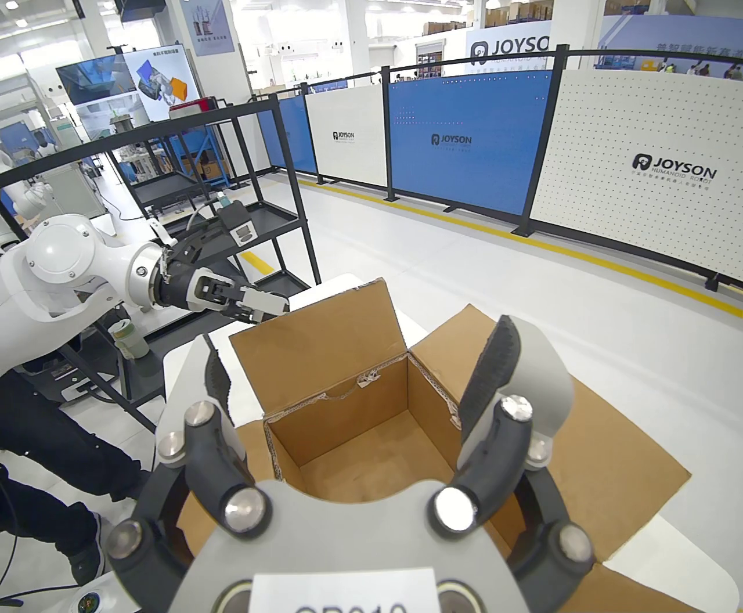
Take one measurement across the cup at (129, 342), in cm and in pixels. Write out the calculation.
Actual span: about 13.9 cm
Edge pixels: (116, 322), (141, 358)
Apparent span = sqrt((141 - 116)^2 + (358 - 322)^2) = 44 px
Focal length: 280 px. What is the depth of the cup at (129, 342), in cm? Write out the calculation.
Distance from the camera = focal length * actual span / apparent span = 280 * 13.9 / 44 = 88.5 cm
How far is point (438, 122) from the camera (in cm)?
217.2
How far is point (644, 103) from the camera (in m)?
1.30
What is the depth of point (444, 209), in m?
2.64
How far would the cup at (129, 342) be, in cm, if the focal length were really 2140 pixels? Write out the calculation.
Distance from the camera = focal length * actual span / apparent span = 2140 * 13.9 / 44 = 676.0 cm
